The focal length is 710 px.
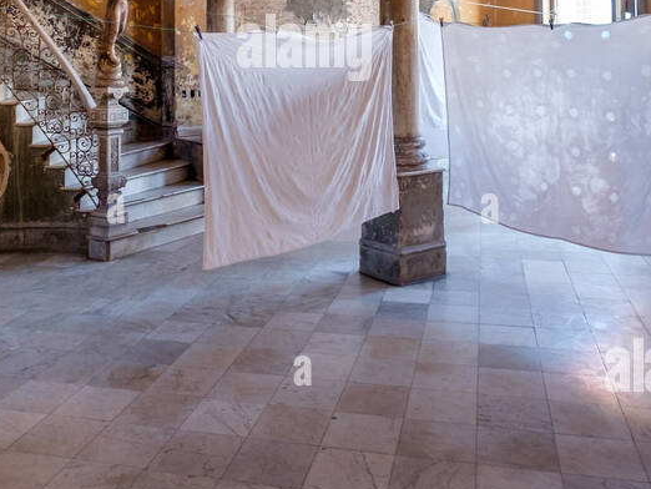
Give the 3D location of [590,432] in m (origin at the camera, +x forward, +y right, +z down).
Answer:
(4.05, 1.39, 0.94)

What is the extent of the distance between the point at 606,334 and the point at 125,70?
23.3ft

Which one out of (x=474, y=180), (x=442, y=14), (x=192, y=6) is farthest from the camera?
(x=442, y=14)

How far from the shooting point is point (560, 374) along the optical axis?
15.6 feet

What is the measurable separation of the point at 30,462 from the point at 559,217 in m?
3.83

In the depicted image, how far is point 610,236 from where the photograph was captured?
511 centimetres

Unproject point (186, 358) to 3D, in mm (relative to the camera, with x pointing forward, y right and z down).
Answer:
(4993, -941, 722)

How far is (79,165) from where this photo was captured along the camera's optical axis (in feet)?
25.4

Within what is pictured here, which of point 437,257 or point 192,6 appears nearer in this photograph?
point 437,257

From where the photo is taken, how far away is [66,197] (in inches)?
303

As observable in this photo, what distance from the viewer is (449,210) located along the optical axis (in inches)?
399

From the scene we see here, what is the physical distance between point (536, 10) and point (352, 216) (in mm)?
8628

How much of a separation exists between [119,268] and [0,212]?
1662 mm

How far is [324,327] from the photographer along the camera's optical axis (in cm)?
556

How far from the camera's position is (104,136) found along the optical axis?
7.29 m

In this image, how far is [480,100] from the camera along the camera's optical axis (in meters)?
5.75

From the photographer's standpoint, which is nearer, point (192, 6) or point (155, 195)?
point (155, 195)

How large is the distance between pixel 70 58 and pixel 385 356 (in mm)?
6281

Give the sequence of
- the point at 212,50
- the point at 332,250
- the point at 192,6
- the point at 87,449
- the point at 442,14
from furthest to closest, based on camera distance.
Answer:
1. the point at 442,14
2. the point at 192,6
3. the point at 332,250
4. the point at 212,50
5. the point at 87,449

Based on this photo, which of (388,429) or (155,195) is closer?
(388,429)

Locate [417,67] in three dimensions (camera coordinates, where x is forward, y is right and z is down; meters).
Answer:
(6.21, 0.82, -1.60)

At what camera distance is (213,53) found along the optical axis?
16.2ft

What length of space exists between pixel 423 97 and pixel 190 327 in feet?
10.5
